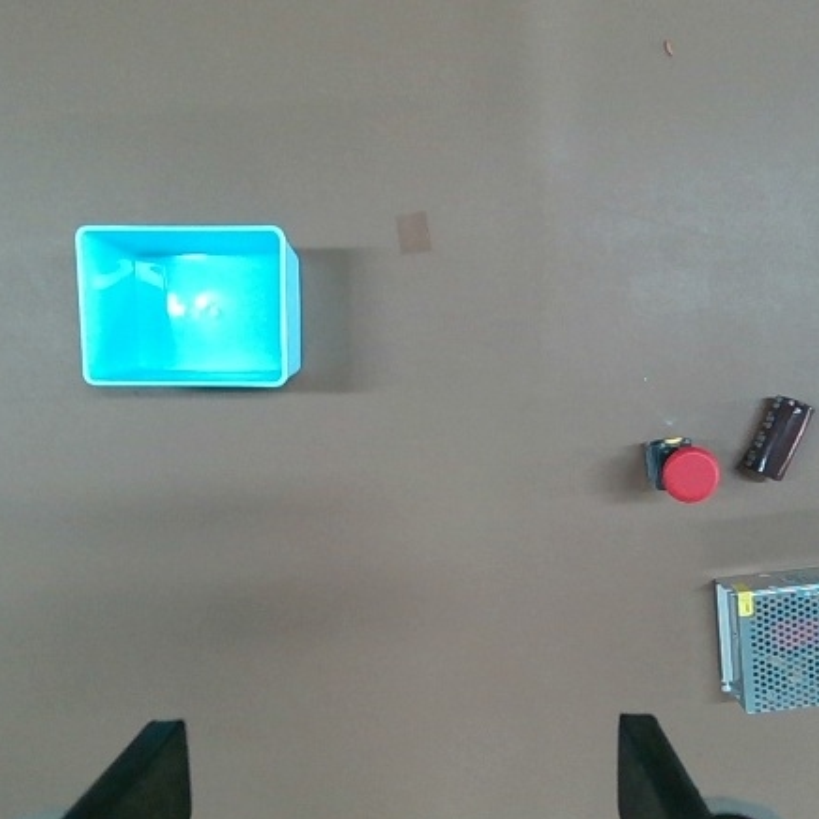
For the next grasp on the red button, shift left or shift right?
Right.
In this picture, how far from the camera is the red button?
499 millimetres.
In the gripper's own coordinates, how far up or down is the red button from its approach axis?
22 millimetres up.
